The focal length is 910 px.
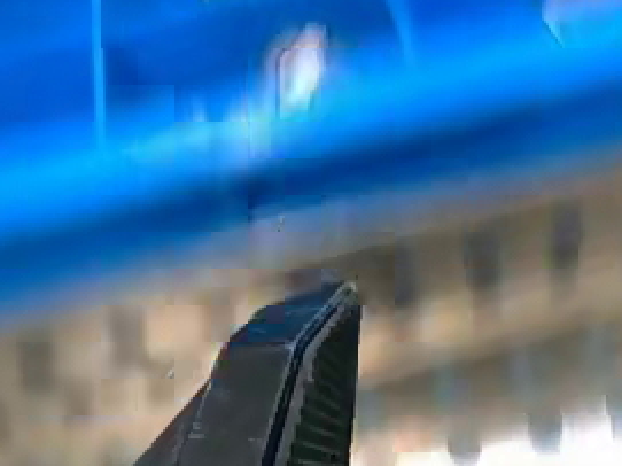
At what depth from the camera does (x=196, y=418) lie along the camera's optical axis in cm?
7.3

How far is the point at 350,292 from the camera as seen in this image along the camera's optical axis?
97mm

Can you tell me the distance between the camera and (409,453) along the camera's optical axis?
0.508 ft

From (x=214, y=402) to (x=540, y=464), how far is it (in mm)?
92

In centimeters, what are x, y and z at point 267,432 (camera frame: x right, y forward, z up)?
(-0.3, 7.0, -1.5)

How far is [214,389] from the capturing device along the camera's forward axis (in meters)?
0.08

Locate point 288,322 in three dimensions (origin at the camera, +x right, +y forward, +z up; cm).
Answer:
(-0.2, 8.6, -0.8)

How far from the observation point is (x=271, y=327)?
8.6 cm

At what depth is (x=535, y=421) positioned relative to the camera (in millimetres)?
154

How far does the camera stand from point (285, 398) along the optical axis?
0.243ft

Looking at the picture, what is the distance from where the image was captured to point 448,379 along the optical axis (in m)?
0.16

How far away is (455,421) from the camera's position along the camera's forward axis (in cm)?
15.6

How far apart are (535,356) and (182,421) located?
0.10 metres

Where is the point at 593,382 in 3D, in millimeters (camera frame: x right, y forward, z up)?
(50, 155, -27)
